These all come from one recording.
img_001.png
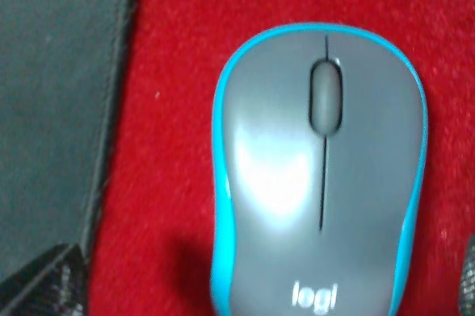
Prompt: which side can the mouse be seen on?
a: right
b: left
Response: a

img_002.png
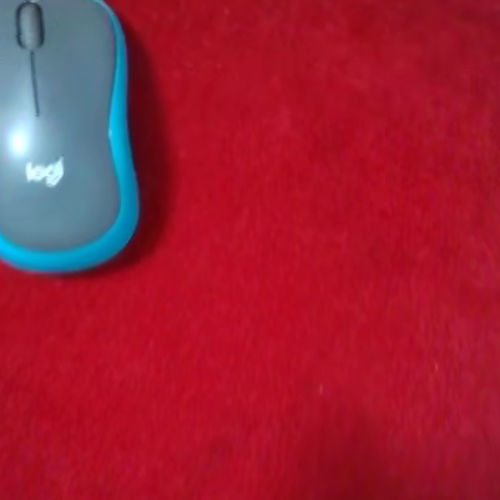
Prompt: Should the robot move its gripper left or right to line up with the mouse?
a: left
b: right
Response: a

